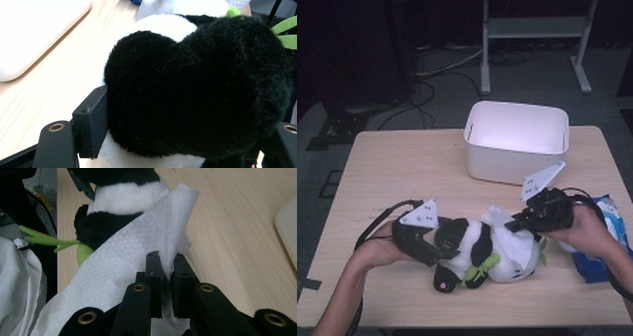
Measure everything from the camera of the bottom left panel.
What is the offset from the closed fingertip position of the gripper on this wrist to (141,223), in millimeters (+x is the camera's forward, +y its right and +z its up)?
(10, -14, 29)

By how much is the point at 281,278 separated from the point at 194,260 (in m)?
0.131

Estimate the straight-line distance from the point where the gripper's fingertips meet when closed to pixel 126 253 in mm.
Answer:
28

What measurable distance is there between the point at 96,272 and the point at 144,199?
0.279ft

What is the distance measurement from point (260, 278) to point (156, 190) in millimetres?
208

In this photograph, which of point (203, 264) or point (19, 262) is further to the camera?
point (19, 262)

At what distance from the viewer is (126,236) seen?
12.6 centimetres

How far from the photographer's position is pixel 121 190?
0.503 ft

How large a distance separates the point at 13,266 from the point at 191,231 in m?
0.347

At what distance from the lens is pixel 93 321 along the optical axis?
2.09 inches

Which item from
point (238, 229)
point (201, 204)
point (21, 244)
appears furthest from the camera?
point (21, 244)

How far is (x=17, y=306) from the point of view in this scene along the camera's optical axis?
26.9 cm

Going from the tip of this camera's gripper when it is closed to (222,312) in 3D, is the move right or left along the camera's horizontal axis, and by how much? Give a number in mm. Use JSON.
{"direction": "right", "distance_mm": 17}

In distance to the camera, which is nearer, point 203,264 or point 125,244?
point 125,244

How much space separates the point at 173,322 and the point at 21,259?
376 millimetres

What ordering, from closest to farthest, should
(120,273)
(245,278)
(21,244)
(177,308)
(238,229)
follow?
(177,308) < (120,273) < (245,278) < (238,229) < (21,244)

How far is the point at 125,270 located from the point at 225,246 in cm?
20.6

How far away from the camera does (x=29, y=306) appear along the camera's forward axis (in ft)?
0.925

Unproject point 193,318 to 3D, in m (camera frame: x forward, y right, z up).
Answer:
(0.071, 0.021, -0.032)

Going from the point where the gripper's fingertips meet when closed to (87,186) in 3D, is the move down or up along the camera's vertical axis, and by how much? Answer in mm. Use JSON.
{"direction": "up", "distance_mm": 75}

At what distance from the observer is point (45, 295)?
1.045 ft

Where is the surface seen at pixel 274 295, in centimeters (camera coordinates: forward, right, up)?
(22.1, 18.5, -6.4)

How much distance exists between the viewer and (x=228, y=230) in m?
0.270

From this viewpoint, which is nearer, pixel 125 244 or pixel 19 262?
pixel 125 244

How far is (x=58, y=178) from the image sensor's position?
0.345 meters

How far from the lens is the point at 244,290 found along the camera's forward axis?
22.6 centimetres

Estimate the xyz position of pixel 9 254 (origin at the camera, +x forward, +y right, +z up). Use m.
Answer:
(0.314, -0.288, -0.005)
